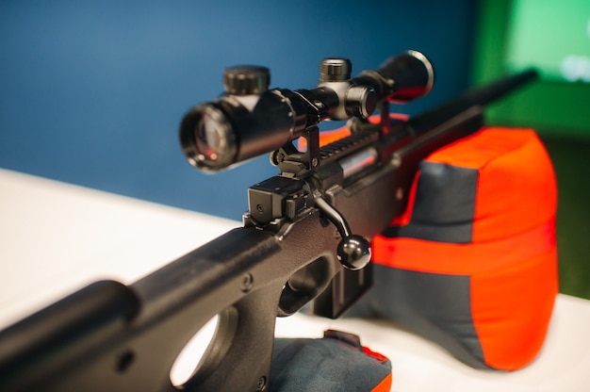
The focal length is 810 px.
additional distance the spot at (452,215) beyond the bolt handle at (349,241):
19.4 centimeters
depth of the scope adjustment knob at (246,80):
57.8 centimeters
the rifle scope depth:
62.5 centimeters
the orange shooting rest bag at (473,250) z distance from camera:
83.4 centimeters
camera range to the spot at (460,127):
95.7 centimeters
